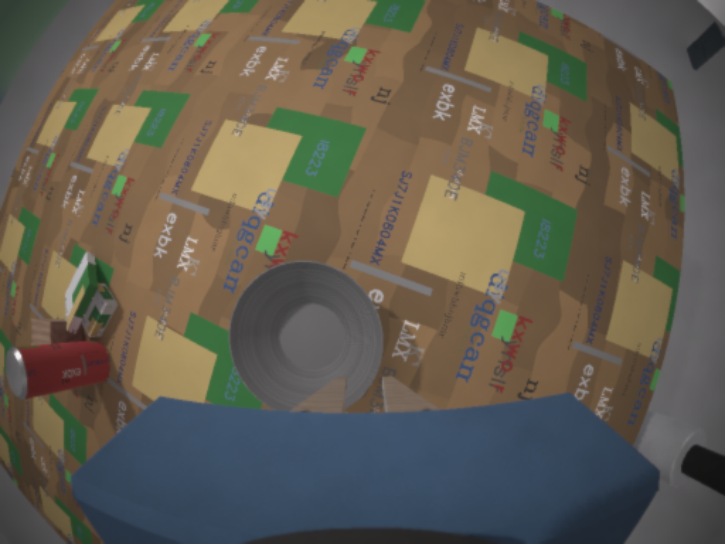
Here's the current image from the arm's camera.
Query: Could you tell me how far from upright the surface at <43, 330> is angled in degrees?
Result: 89
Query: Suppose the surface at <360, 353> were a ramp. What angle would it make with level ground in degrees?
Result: 46
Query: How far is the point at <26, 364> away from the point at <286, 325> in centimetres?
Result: 27.3
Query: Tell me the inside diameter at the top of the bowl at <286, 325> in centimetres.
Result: 12.7
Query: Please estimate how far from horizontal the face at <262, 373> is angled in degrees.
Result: 47
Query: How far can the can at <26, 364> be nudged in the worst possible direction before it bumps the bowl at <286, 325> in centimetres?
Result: 19.8
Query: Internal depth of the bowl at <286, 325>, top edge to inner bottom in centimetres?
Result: 3.6
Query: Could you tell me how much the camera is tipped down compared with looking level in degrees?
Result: 83
